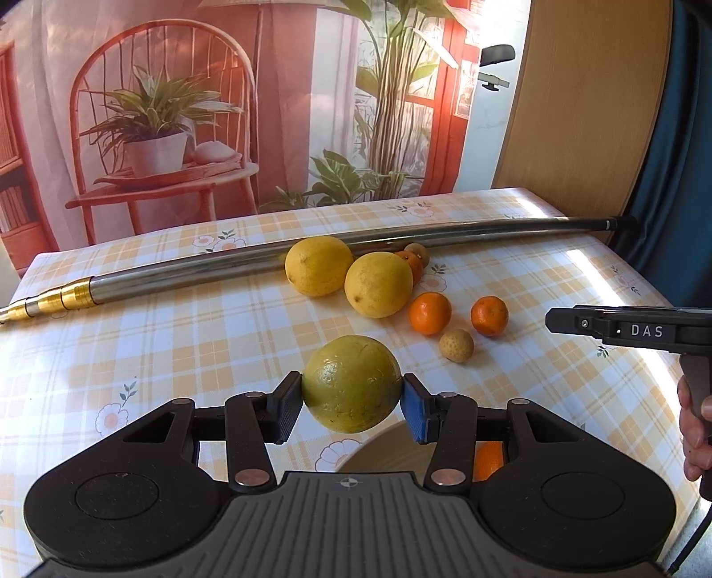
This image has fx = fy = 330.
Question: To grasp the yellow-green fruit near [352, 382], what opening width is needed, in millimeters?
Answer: ~41 mm

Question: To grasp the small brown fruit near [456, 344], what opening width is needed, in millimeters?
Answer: ~29 mm

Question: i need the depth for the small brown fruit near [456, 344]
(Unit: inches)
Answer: ~9.9 in

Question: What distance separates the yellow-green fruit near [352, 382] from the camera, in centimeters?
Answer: ~12.3 cm

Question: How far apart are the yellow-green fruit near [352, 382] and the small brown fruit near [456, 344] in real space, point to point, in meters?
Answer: ~0.153 m

